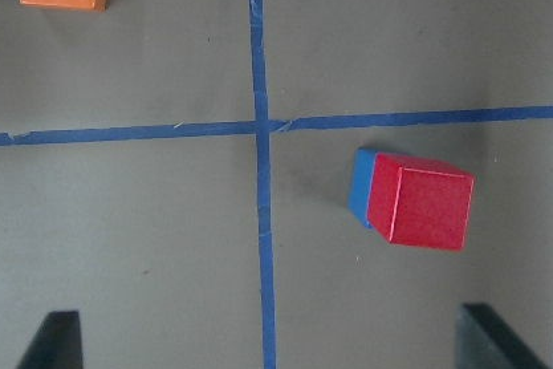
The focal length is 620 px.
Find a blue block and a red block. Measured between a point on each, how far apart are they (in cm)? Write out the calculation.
Blue block: pixel (365, 158), depth ≈ 45.1 cm
Red block: pixel (421, 197), depth ≈ 38.0 cm
Offset in the image plane ≈ 2.4 cm
Depth offset = 45.1 − 38.0 = 7.1 cm
Total distance = √(offset in the image plane² + depth offset²) = √(2.4² + 7.1²) = 7.5 cm
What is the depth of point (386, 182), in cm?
39.9
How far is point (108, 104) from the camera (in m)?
0.461
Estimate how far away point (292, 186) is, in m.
0.473
